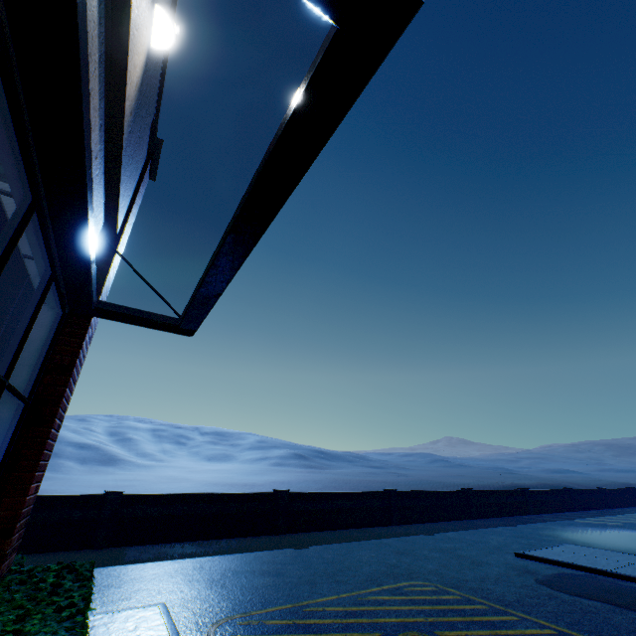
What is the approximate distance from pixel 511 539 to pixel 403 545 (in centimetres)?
495

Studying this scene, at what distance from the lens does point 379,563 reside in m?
8.67

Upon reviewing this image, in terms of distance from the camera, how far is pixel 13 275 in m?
2.96

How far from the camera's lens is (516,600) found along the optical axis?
6.33 meters

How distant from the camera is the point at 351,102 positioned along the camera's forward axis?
167cm

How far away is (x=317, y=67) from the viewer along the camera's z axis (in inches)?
60.4

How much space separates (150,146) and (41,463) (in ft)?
16.0

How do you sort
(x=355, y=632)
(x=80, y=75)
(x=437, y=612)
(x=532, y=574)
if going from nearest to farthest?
(x=80, y=75)
(x=355, y=632)
(x=437, y=612)
(x=532, y=574)

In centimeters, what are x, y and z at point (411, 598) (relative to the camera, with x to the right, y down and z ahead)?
(186, 557, 631)

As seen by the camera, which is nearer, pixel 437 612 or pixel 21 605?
pixel 21 605

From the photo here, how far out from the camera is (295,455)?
52312mm

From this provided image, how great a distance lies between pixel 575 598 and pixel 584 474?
313ft

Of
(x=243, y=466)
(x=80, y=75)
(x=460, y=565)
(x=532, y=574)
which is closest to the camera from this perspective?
(x=80, y=75)

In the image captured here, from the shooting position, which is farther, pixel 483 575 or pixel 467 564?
pixel 467 564

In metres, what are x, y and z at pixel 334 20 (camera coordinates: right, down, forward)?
(0.07, -1.28, 1.37)

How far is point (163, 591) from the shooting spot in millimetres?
6367

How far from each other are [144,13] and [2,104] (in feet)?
5.85

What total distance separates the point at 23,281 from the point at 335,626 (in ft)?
21.4

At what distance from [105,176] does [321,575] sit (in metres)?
9.03

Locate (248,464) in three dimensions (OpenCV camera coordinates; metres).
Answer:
(-10.20, 21.65, 46.97)

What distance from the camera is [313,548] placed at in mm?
10312

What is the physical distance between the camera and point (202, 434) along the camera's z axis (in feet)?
217

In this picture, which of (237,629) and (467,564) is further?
(467,564)
